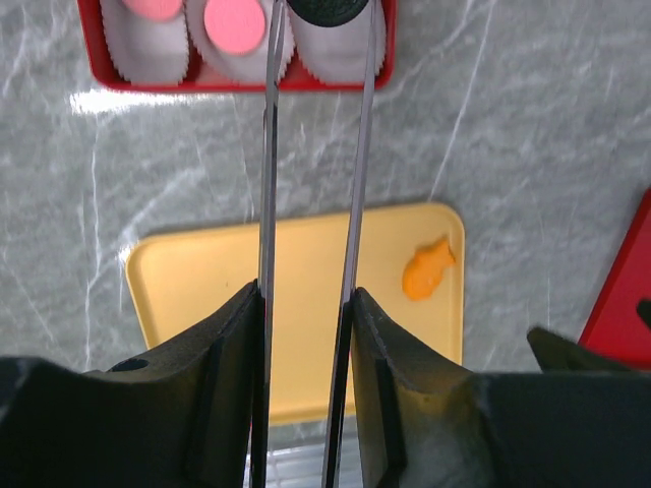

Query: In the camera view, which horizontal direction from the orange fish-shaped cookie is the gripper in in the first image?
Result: Left
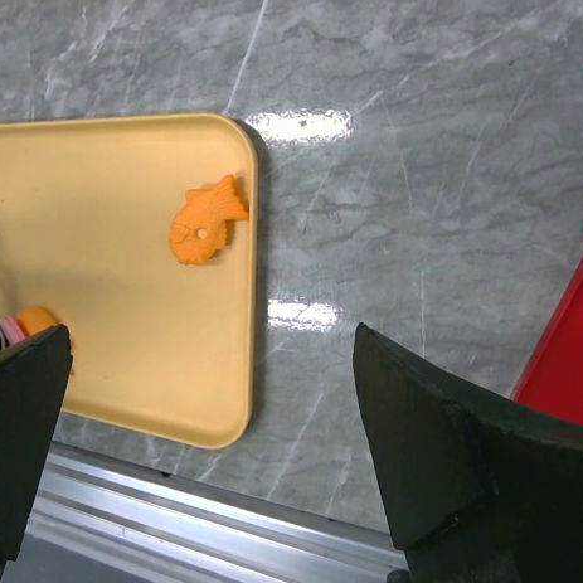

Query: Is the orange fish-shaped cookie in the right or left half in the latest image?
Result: Left
